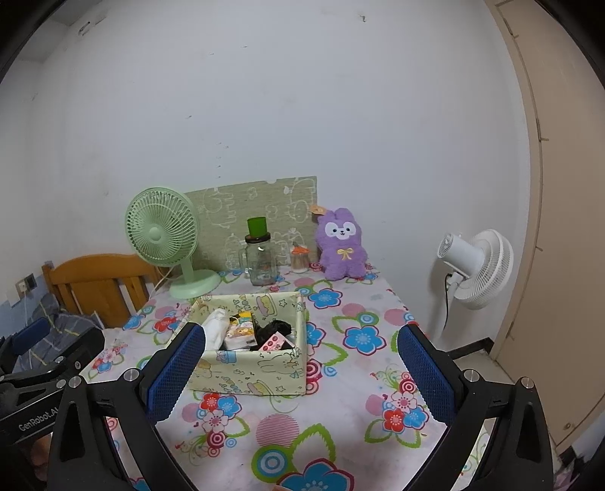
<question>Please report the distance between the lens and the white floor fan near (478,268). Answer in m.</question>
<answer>0.599 m.</answer>
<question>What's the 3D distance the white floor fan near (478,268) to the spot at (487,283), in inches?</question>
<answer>3.0 in.</answer>
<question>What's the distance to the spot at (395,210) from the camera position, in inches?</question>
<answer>29.0 in.</answer>
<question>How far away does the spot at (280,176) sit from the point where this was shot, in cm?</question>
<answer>68.4 cm.</answer>
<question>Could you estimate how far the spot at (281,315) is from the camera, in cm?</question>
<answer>41.1 cm.</answer>
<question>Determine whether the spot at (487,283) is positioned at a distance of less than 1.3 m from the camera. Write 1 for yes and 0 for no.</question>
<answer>1</answer>
